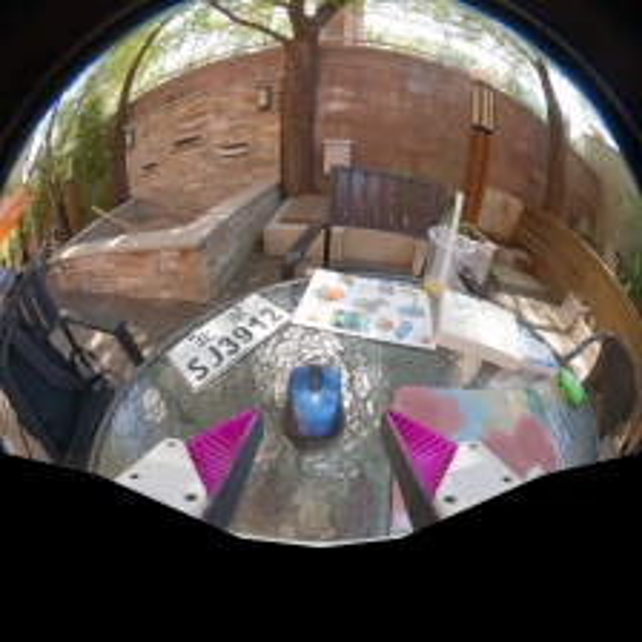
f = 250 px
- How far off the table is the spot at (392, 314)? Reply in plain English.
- Its height is 0 mm.
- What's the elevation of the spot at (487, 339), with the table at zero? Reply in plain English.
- It's 28 mm up.
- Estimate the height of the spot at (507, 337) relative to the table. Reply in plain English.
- Its height is 29 mm.
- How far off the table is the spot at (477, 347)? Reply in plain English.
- Its height is 21 mm.
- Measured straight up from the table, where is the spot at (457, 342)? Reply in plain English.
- Its height is 18 mm.
